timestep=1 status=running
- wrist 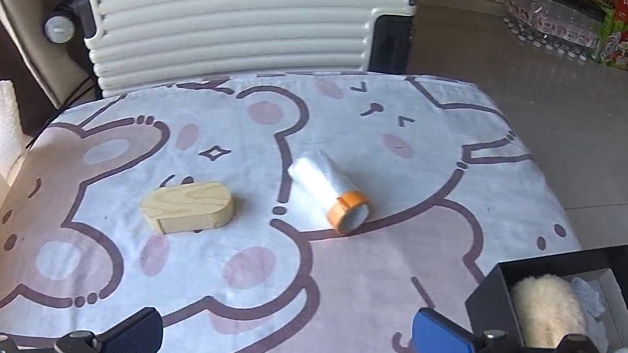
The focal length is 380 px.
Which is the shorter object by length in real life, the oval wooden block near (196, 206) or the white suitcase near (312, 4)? the oval wooden block
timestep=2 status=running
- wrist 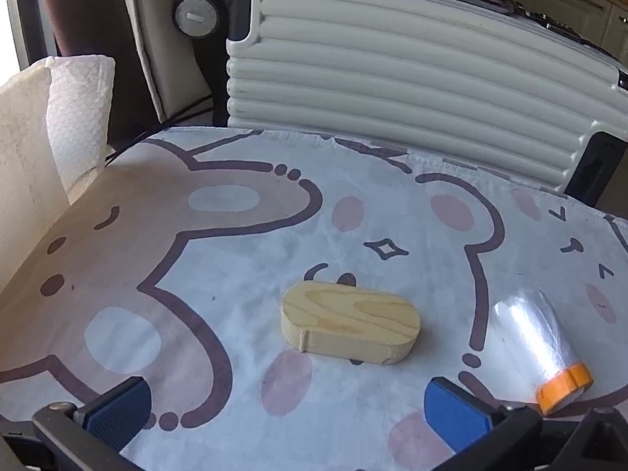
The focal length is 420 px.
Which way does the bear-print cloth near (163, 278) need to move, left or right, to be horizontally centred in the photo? right
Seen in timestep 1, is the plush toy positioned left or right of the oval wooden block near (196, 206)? right
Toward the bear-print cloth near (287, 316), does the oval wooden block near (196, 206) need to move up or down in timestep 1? down
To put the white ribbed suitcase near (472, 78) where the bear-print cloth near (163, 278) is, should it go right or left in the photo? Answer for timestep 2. left
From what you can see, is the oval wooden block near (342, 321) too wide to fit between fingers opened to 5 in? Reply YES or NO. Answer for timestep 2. NO
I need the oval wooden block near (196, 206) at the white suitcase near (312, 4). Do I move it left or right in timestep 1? right
